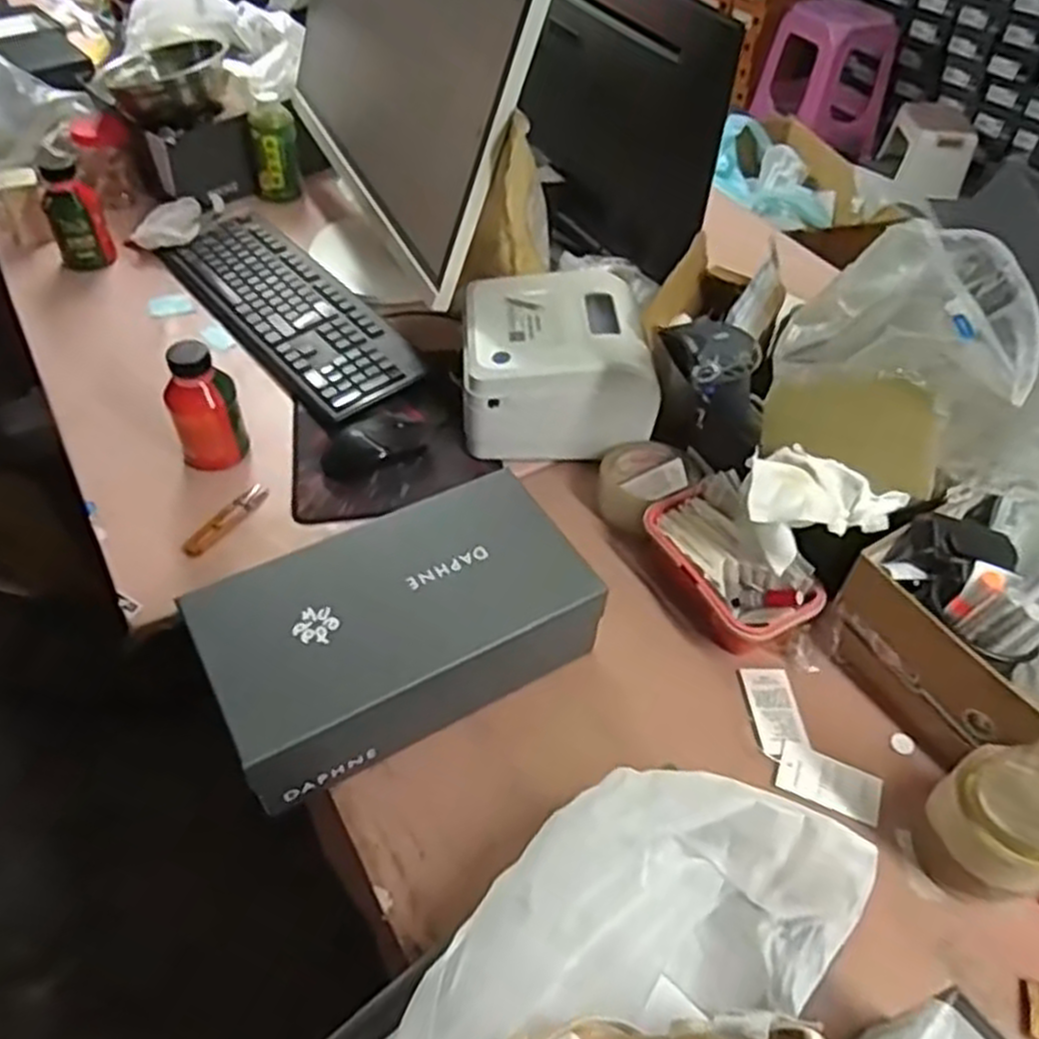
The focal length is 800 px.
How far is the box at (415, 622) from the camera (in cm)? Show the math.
Endpoints: (223, 719), (594, 572)
True size ≈ 32.7 cm
Size in the image = √((594 - 223)² + (719 - 572)²) = 399 px
Distance from the camera = focal length · true size / size in the image = 800 · 32.7 / 399 = 65.6 cm
